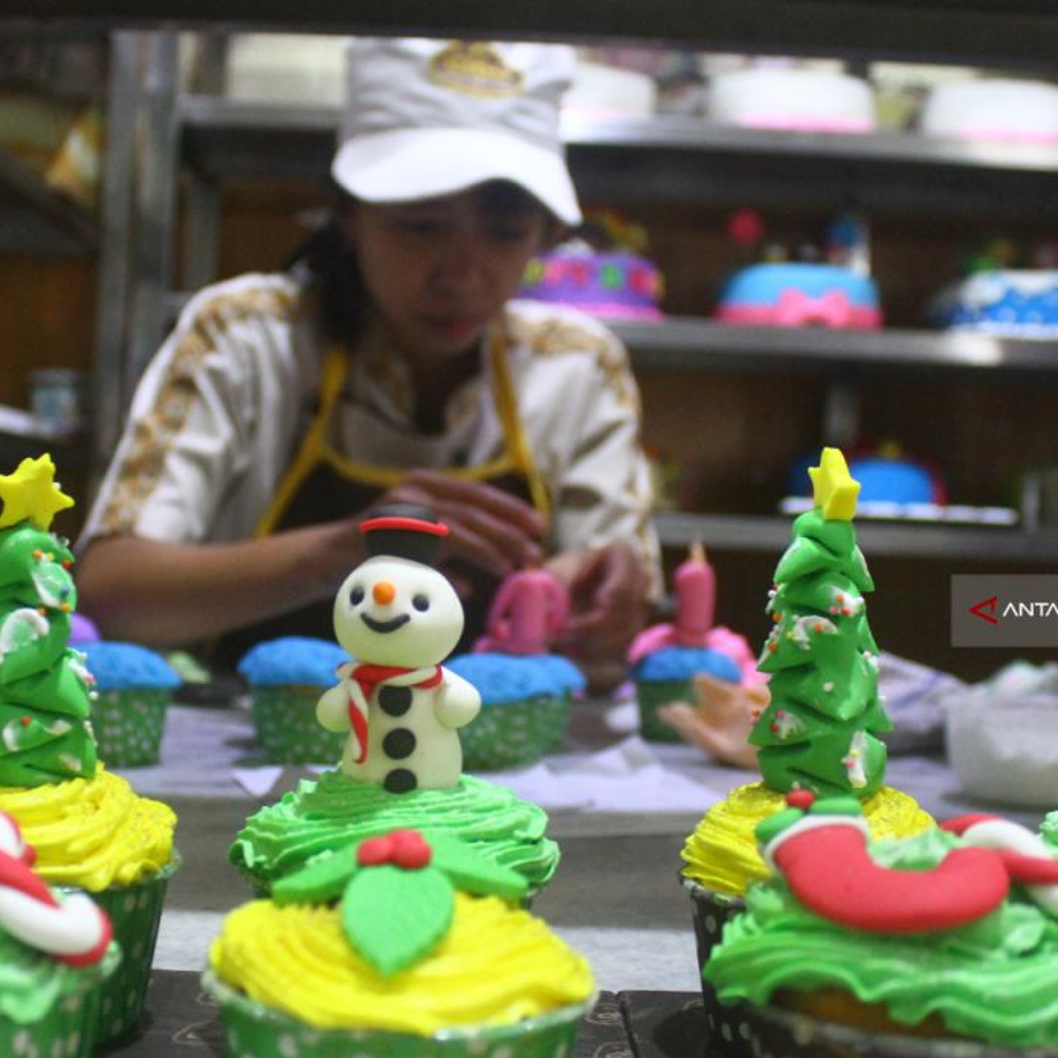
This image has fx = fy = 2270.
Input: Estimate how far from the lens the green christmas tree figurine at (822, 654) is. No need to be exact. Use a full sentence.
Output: The camera depth at the green christmas tree figurine at (822, 654) is 518 millimetres.
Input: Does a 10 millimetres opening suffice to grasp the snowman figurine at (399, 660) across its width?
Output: No
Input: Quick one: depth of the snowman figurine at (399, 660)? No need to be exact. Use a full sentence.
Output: The z-distance from the camera to the snowman figurine at (399, 660) is 500 millimetres.
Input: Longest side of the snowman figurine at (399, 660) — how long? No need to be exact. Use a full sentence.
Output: The span of the snowman figurine at (399, 660) along its longest direction is 64 millimetres.
